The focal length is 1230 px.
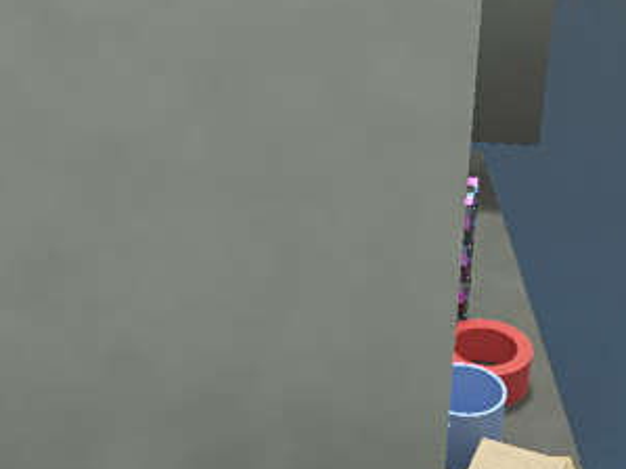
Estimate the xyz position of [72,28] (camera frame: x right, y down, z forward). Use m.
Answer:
(-0.172, -0.148, 0.871)

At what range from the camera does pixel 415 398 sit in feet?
3.448

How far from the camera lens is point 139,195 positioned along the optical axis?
94.3cm

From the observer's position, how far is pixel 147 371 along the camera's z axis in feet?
3.383

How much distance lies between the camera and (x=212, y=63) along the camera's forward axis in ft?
2.914

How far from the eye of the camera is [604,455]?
7.805ft

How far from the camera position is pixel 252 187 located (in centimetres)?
94.2

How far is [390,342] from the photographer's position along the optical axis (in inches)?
40.17

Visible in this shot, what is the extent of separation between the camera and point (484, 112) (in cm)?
171.5

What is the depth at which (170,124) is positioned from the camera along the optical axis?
0.913m
